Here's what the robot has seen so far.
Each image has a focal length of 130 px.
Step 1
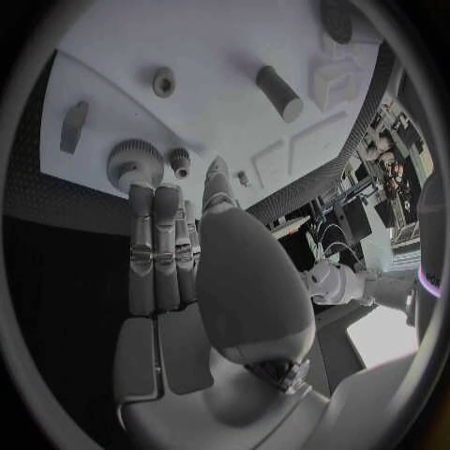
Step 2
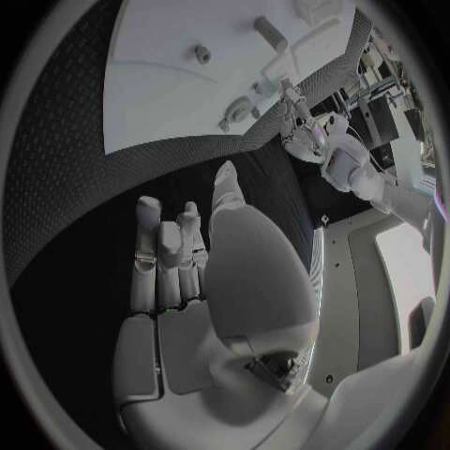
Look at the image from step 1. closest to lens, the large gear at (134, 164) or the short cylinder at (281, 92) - The short cylinder
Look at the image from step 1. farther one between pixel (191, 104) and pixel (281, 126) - Pixel (281, 126)
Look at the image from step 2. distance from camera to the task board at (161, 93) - 10.8 centimetres
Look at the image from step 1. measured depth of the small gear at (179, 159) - 11.5 centimetres
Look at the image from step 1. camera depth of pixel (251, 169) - 19.2 centimetres
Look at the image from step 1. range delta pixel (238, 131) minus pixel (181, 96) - 4.7 centimetres
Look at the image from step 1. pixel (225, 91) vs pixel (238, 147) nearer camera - Pixel (225, 91)
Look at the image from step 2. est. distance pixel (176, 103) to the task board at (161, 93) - 3.2 centimetres
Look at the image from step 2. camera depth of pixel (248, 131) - 39.3 centimetres
